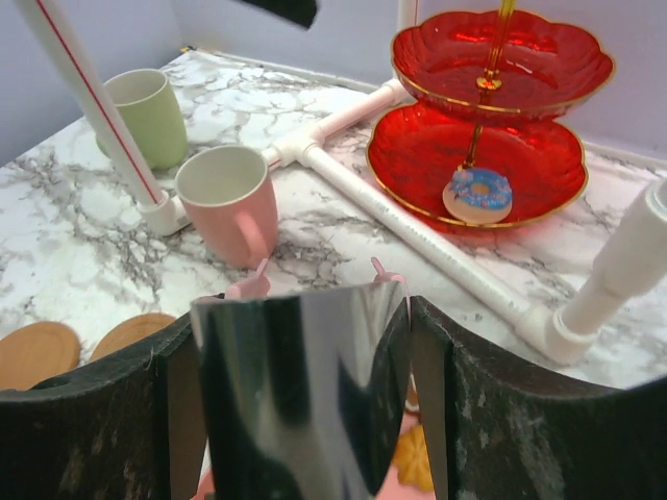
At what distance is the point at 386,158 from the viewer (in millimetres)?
507

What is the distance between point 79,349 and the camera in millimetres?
373

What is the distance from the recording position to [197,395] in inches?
4.47

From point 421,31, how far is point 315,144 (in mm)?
167

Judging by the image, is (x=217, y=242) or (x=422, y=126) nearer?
(x=217, y=242)

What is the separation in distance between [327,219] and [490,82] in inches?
8.37

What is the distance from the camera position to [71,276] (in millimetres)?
431

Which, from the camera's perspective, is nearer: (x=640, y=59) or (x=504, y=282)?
(x=504, y=282)

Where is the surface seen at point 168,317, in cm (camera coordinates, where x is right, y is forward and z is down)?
(-15.9, 38.3, 6.0)

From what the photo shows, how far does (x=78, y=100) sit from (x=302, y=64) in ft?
1.433

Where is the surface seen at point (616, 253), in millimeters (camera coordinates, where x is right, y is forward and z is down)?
(159, 230, 0)

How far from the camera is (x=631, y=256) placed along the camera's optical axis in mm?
221

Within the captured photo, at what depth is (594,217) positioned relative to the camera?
42.9cm

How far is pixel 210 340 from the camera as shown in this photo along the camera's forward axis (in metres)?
0.100

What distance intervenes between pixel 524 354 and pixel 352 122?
1.172ft

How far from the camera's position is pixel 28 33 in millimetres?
573

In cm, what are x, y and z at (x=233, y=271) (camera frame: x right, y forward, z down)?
(-10.5, 41.8, 1.9)

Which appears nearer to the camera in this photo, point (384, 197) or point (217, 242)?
point (217, 242)

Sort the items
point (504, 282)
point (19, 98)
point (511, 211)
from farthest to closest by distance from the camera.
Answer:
1. point (19, 98)
2. point (511, 211)
3. point (504, 282)

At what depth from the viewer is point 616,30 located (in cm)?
43.2

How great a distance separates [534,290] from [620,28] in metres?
0.301

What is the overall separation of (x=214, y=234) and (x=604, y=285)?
0.302m

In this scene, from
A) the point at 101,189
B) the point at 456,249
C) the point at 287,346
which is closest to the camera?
the point at 287,346
